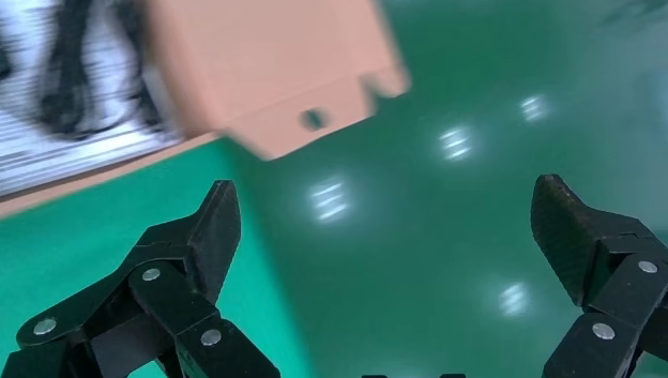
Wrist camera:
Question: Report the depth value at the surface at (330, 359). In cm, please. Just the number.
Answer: 50.9

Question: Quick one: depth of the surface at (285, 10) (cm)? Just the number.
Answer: 42.0

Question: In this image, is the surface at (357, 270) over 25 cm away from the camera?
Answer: Yes.

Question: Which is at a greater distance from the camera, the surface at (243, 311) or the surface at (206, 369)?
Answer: surface at (243, 311)

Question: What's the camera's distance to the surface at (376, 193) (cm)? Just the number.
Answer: 58.6

